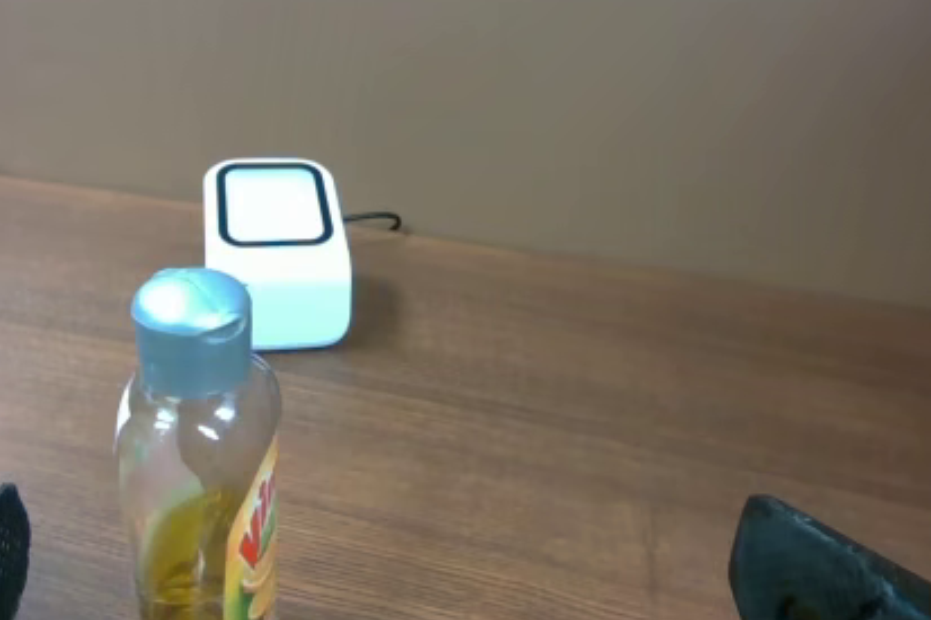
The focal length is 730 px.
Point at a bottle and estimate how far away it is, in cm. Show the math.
Location: (204, 402)
Endpoints: (120, 470), (273, 468)
Size in the image = sqrt((273 - 120)^2 + (470 - 468)^2) = 153 px
Actual size ≈ 4.2 cm
Depth = focal length * actual size / size in the image = 730 * 4.2 / 153 = 20.0 cm
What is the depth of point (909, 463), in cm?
40.3
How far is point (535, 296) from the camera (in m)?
0.551
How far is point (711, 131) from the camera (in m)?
0.558
